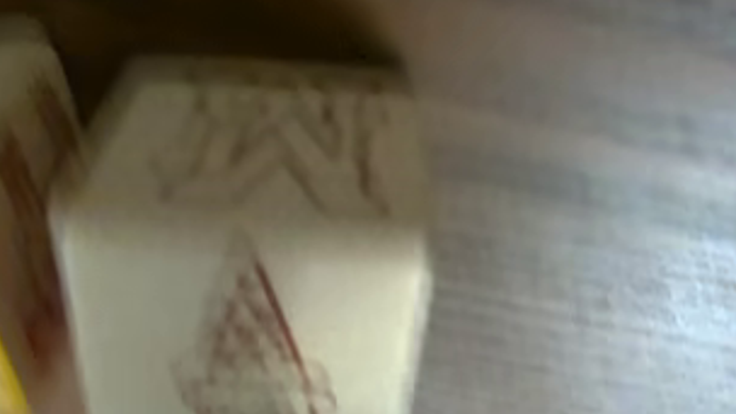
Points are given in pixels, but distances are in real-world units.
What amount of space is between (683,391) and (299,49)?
0.07 meters

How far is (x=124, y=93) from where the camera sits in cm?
8.2

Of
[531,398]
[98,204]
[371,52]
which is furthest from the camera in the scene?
[531,398]

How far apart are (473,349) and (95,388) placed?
0.05 metres

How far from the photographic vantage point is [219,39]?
8.3cm

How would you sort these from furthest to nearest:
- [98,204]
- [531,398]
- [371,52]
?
[531,398], [371,52], [98,204]

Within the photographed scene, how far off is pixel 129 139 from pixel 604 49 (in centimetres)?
4.9

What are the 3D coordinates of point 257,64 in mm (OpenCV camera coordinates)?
(-12, -15, 85)

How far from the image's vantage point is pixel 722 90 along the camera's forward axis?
0.286 ft

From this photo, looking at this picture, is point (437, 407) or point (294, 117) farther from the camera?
point (437, 407)

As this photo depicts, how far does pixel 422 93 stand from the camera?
0.285ft

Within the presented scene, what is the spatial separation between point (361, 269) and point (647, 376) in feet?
0.20

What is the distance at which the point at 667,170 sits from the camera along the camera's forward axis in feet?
0.30

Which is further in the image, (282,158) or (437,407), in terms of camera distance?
(437,407)

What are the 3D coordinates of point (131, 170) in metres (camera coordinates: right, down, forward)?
(-0.021, -0.003, 0.069)

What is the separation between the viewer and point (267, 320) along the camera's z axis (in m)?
0.07

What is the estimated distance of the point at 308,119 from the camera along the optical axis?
78 millimetres

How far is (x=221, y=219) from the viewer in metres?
0.06

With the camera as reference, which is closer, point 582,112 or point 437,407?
point 582,112

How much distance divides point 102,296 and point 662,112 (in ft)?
0.20

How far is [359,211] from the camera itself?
66 mm

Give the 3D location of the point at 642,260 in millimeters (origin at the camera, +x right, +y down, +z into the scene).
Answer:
(32, 6, 100)
